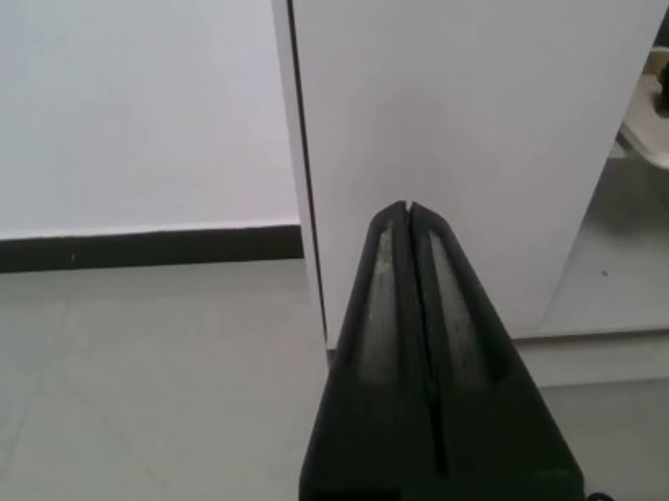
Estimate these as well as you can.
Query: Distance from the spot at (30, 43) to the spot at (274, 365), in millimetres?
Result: 502 millimetres
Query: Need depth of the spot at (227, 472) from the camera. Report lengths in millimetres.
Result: 669 millimetres
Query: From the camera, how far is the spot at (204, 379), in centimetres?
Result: 75.2 centimetres
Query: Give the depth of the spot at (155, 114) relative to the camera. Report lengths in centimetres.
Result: 69.0 centimetres
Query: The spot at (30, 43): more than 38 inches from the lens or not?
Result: no
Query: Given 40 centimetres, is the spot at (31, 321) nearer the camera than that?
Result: no
